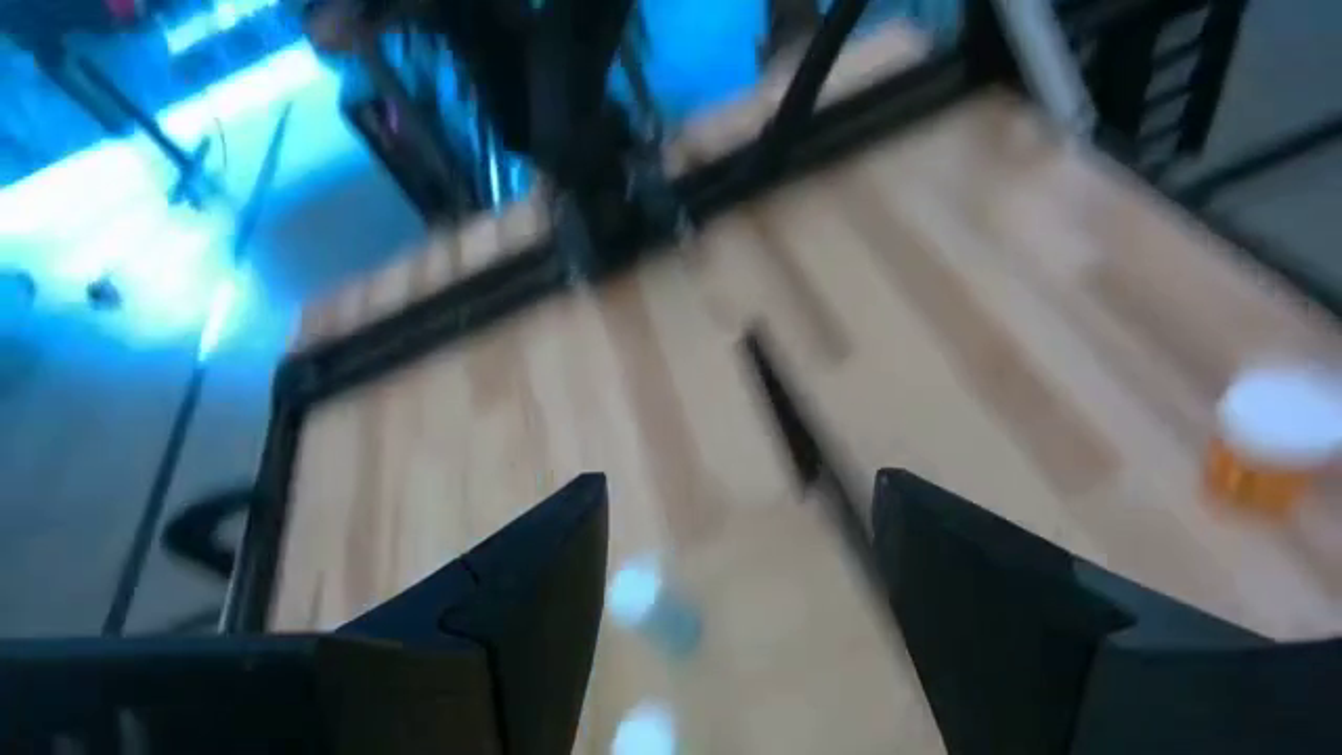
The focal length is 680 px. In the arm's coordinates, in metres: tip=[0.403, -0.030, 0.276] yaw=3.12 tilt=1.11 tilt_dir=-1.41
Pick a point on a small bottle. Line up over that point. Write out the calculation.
Small bottle: at (1280, 410)
Spot straight below the gripper: below the image
Gap right in the image ~ 0.195 m
Gap up in the image ~ 0.132 m
Image right, in the arm's axes = (cos(yaw), sin(yaw)) = (cos(3.12), sin(3.12)) = (-1.000, 0.022)
Image up, in the arm's axes = (-sin(yaw), cos(yaw)) = (-0.022, -1.000)
Move = gap right * image right + gap up * image up = 0.195 * (-1.000, 0.022) + 0.132 * (-0.022, -1.000) = (-0.198, -0.128) m
Target = tip + move = (0.403, -0.030) + (-0.198, -0.128) = (0.205, -0.158) m
Distance to move = sqrt((-0.198)**2 + (-0.128)**2) = 0.236 m
Already lined up (within 0.02 m)? 0.236 >= 0.02, so no
